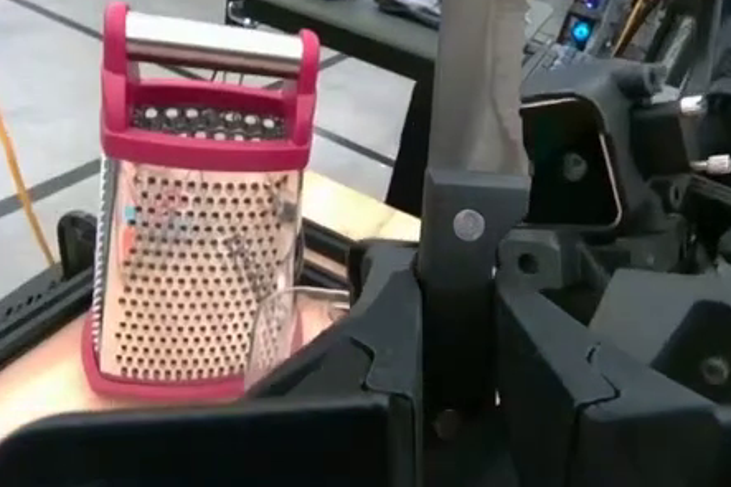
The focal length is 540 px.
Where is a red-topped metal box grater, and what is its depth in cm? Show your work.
Pixel: (207, 137)
Edge pixels: (101, 199), (298, 212)
Size in the image = √((298 − 101)² + (212 − 199)²) = 197 px
Actual size ≈ 11.2 cm
Distance from the camera = focal length × actual size ÷ size in the image = 540 × 11.2 ÷ 197 = 30.7 cm
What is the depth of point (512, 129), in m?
0.101
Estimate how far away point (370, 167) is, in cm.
239.2
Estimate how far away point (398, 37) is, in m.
0.744
